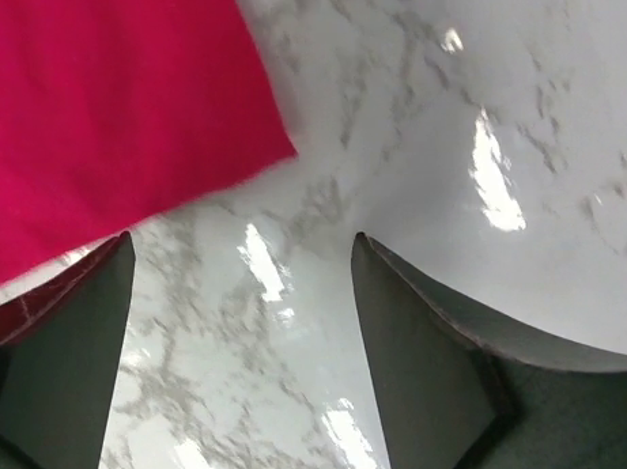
Determine whether the cloth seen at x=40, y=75 is within 2 inches of the end-effector fingertips.
No.
